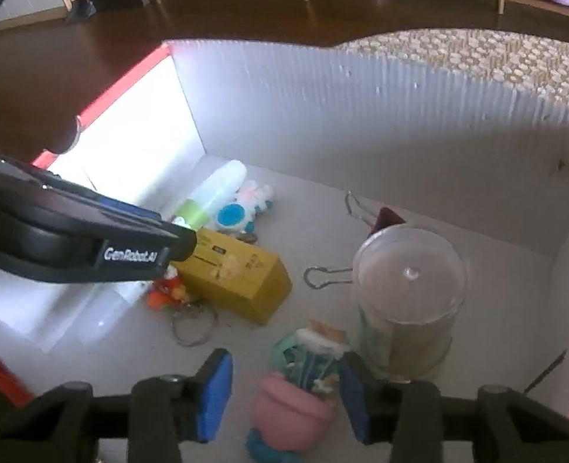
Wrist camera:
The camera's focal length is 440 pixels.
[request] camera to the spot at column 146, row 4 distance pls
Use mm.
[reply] The spot at column 146, row 4 sits about 2024 mm away.
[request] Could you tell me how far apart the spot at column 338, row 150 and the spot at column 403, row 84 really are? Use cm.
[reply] Best guess: 6.9 cm.
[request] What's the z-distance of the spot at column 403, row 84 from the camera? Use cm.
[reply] I'd estimate 21.3 cm.
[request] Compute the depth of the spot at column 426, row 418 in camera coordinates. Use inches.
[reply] 3.0 in.
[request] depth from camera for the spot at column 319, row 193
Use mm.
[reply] It's about 298 mm away.
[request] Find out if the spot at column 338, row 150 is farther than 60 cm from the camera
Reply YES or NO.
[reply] NO
